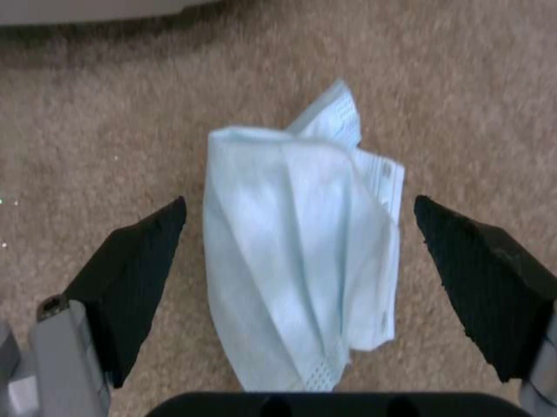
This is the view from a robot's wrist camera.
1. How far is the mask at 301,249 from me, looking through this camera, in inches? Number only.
4.7
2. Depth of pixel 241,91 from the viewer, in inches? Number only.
6.8
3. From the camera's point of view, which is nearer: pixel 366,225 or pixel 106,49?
pixel 366,225
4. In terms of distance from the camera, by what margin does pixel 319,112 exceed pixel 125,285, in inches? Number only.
2.3
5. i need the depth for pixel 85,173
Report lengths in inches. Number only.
6.0
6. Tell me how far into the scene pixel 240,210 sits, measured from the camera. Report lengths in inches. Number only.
4.7
